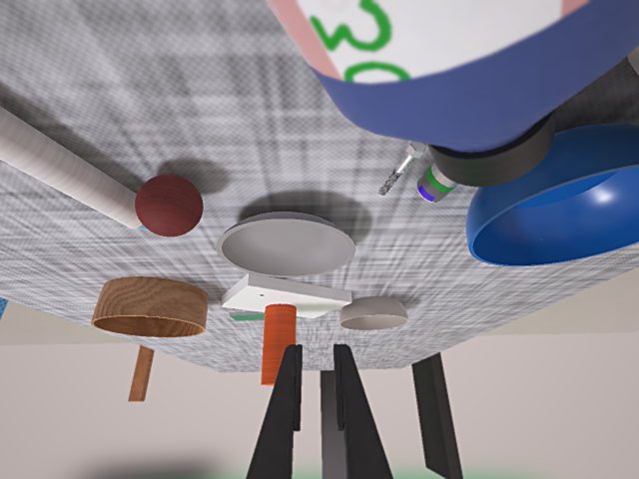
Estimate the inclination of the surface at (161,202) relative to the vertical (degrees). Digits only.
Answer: 26
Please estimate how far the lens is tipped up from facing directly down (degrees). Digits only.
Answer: 63
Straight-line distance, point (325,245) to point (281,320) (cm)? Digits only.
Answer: 11.6
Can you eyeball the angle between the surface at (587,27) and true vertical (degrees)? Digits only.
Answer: 75
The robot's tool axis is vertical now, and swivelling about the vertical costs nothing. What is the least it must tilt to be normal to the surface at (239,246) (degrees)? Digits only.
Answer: 40
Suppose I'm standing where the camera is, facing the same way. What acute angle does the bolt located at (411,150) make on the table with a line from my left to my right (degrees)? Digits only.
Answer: 74
